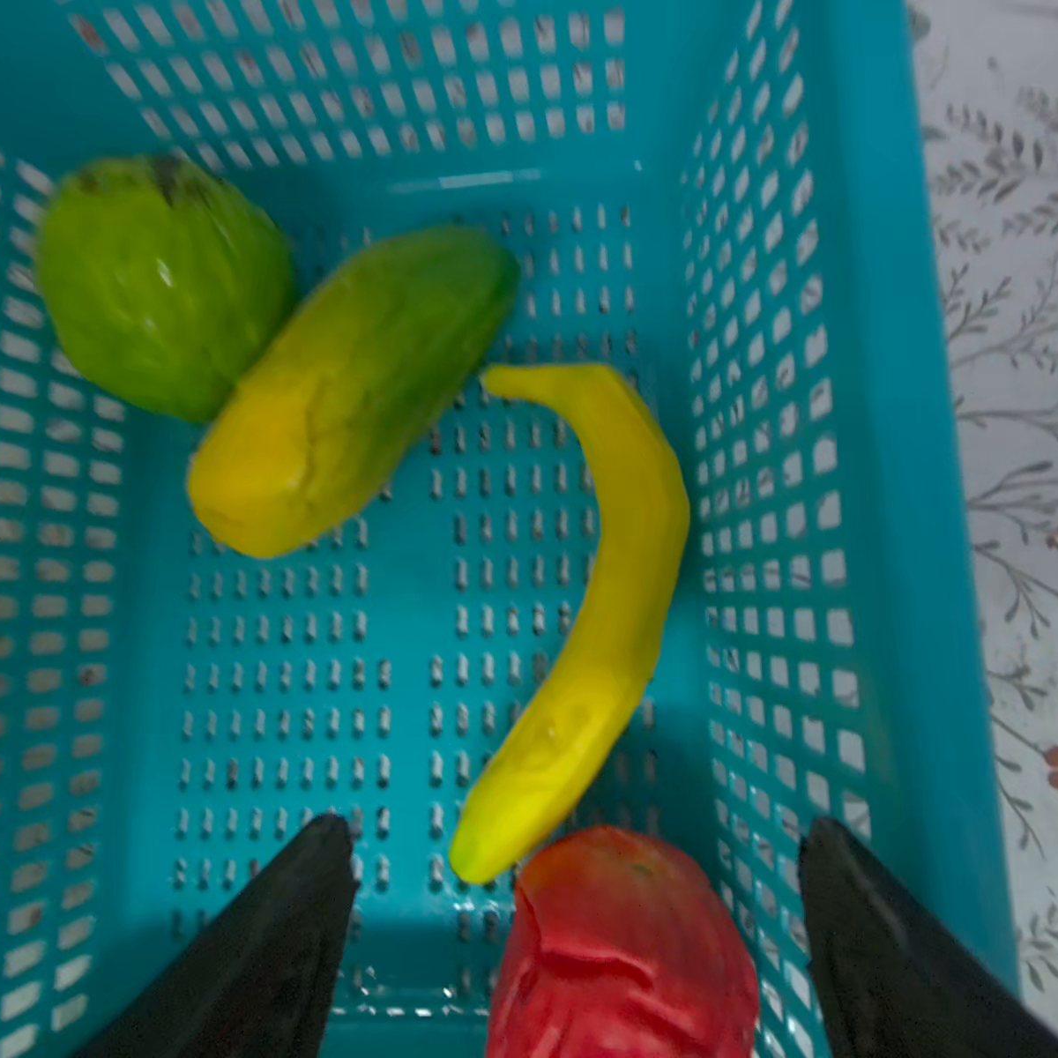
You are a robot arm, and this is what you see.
Is this statement false or true: the round green fruit near (162, 258) is not to the left of the long green-yellow fruit near (362, 372)?
false

If you swept your gaze across the photo from one side edge to the other, which edge, right or left, should you start from to reach the long green-yellow fruit near (362, 372) as early as possible?
left

